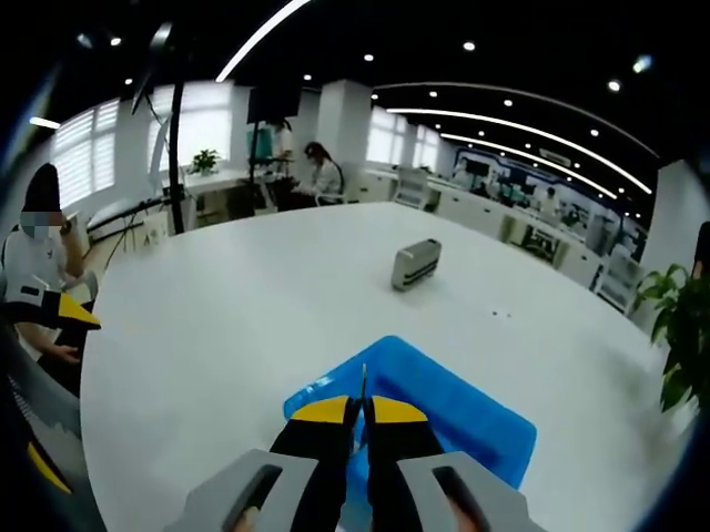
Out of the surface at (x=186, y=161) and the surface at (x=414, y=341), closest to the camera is the surface at (x=414, y=341).
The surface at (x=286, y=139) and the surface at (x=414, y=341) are 8.4 feet apart.
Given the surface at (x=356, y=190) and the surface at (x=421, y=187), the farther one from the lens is the surface at (x=356, y=190).
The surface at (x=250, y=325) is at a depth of 0.9 feet.
